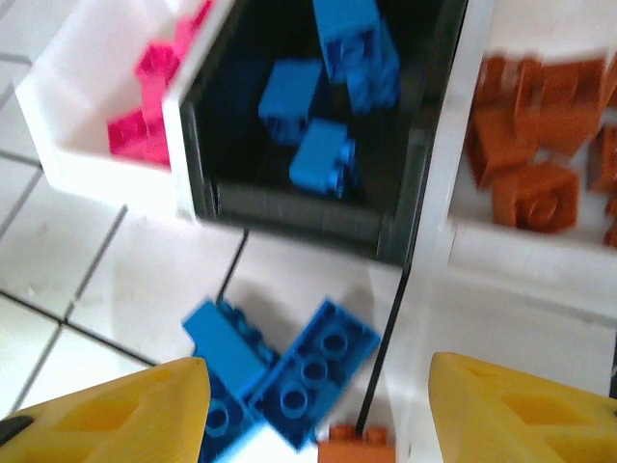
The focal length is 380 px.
The orange brick at pixel x=356, y=446 is how far from the camera?
a) 30 cm
b) 15 cm
c) 8 cm
b
What depth does the camera see pixel x=130, y=59 at?
a) 29 cm
b) 61 cm
c) 130 cm
a
How far is pixel x=125, y=394 from me, looking through this camera?
a) 12 cm
b) 7 cm
b
How much distance separates the camera from pixel x=412, y=412?
a) 8 cm
b) 18 cm
b
Can you tell how far pixel x=302, y=205 is from the camera?
a) 28 cm
b) 19 cm
c) 41 cm
b
